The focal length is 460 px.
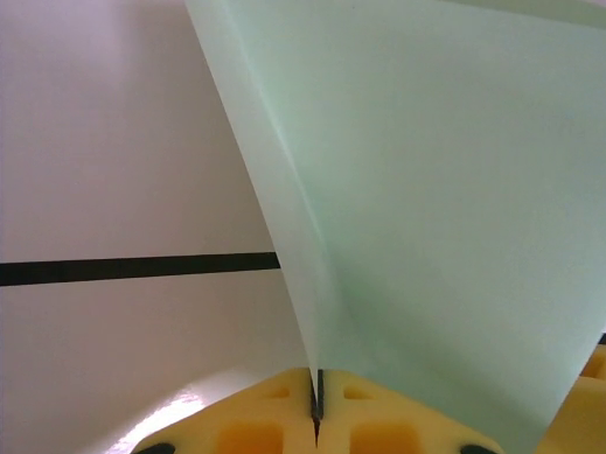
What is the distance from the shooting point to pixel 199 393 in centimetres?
10.1

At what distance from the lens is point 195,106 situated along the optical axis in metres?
0.091

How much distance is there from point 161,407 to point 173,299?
0.023m

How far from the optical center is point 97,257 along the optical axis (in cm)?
8.5

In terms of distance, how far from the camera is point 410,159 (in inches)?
3.91

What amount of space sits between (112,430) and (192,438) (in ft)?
0.114

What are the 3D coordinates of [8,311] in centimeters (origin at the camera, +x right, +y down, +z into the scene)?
(-5.0, 1.4, 7.9)

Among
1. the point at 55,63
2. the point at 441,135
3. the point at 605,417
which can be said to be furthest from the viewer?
the point at 605,417

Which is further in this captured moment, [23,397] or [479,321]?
[479,321]

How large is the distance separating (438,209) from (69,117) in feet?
0.244

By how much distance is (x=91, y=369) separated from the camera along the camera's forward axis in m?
0.088

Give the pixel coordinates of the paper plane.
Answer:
(465,209)

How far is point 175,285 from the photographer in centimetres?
9.4

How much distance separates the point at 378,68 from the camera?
0.096m

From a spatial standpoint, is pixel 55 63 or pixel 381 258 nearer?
pixel 55 63

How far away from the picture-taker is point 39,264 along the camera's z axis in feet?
0.263

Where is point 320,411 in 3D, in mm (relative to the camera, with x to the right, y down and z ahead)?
(3, 29, 73)

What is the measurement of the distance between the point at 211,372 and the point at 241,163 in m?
0.046
